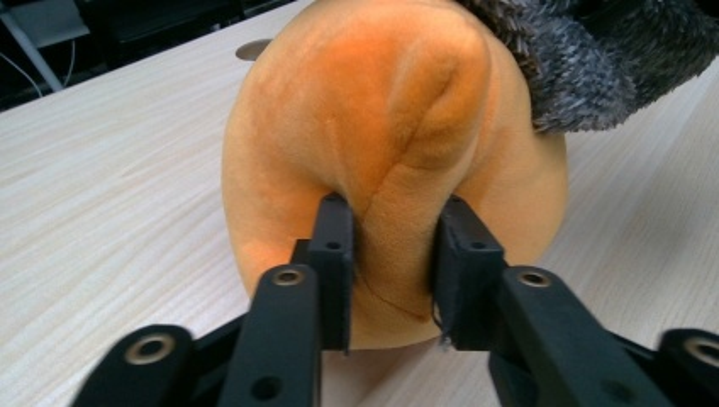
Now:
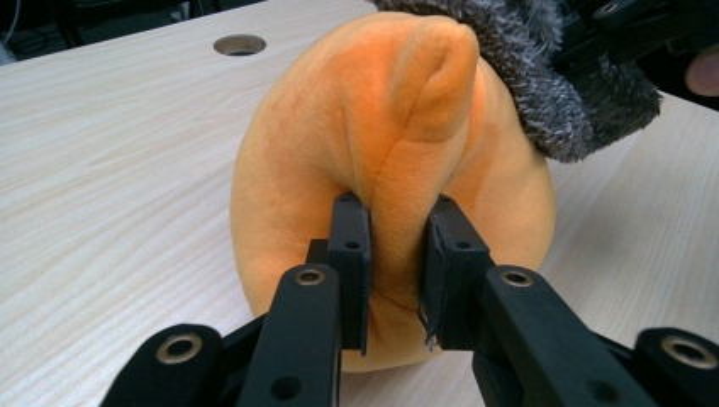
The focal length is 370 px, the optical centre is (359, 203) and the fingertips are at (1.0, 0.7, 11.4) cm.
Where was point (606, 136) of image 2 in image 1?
[650, 91]
